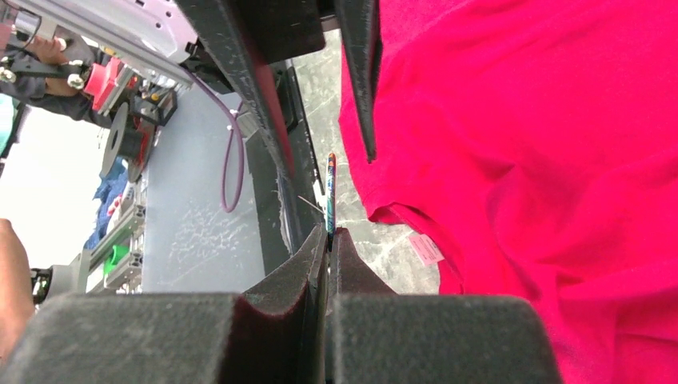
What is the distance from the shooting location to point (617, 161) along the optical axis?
9.24 inches

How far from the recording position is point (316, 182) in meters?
0.44

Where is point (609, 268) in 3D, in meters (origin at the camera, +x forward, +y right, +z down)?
(0.204, 0.157, 0.046)

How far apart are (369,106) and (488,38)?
225 millimetres

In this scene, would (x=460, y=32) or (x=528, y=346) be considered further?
(x=460, y=32)

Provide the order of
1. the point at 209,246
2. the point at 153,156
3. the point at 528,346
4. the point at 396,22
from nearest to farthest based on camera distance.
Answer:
1. the point at 528,346
2. the point at 396,22
3. the point at 209,246
4. the point at 153,156

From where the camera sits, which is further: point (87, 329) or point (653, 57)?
point (653, 57)

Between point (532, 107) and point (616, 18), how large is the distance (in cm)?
8.4

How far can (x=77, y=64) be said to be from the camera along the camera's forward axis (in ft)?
4.10

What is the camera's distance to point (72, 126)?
2.27 m

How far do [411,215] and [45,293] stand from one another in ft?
3.25

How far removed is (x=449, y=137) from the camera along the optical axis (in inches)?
12.69

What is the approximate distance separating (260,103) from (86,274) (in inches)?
40.20

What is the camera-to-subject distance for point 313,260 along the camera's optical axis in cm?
10.1

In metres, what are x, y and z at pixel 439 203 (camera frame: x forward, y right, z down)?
(0.308, 0.084, 0.012)

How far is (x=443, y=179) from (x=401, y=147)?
0.06 m

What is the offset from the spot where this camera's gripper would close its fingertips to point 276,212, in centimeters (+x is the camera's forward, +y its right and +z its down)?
(31.8, -8.7, 1.1)

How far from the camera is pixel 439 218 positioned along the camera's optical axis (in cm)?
30.2

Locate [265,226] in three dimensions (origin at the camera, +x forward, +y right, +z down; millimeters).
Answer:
(476, -110, 49)

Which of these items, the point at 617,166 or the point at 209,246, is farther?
the point at 209,246

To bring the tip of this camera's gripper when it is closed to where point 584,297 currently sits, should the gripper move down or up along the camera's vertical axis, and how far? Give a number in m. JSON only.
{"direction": "down", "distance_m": 0.037}

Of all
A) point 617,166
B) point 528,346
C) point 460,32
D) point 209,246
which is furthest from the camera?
point 209,246

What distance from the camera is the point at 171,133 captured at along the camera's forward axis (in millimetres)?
809

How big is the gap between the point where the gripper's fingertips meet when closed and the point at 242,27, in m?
0.10

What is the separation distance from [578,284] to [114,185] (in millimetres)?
1297

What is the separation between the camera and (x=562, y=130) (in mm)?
265

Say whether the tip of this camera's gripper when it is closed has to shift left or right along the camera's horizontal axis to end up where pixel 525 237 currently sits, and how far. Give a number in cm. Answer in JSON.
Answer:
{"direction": "right", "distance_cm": 12.1}
